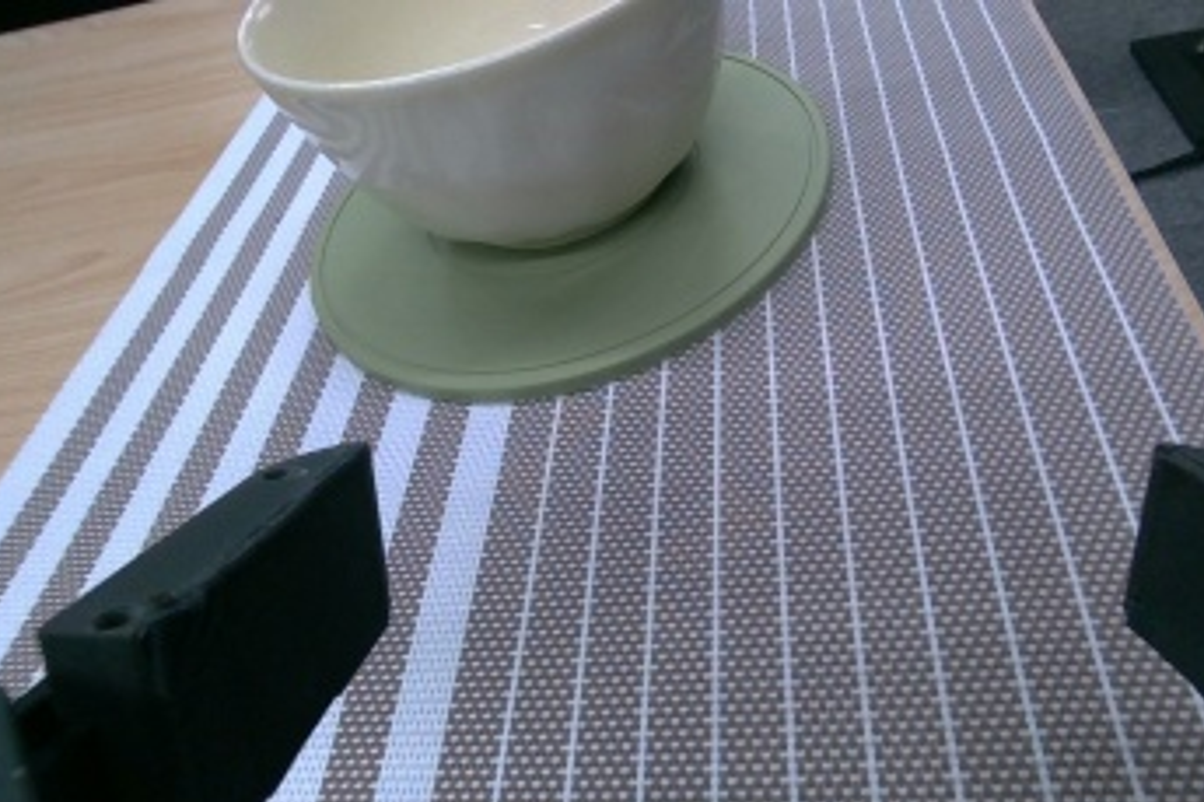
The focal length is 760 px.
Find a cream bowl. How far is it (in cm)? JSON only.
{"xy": [505, 113], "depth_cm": 15.4}
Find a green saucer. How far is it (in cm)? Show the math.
Position in the image: (477, 323)
Opposite edges: (330, 339), (828, 162)
Size in the image = √((828 − 330)² + (339 − 162)²) = 529 px
True size ≈ 14.7 cm
Depth = focal length × true size / size in the image = 760 × 14.7 / 529 = 21.1 cm
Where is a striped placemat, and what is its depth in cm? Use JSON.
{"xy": [757, 562], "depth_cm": 14.9}
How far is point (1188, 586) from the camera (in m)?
0.080
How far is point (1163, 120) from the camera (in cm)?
121.8
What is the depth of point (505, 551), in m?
0.162
